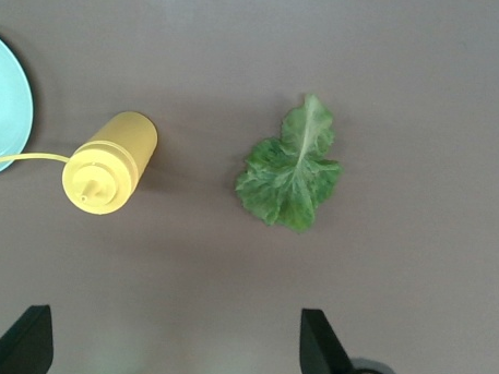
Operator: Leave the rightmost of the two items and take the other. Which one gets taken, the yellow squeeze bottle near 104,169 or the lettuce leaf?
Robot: the yellow squeeze bottle
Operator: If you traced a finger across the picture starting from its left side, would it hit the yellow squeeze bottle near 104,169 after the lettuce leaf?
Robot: no
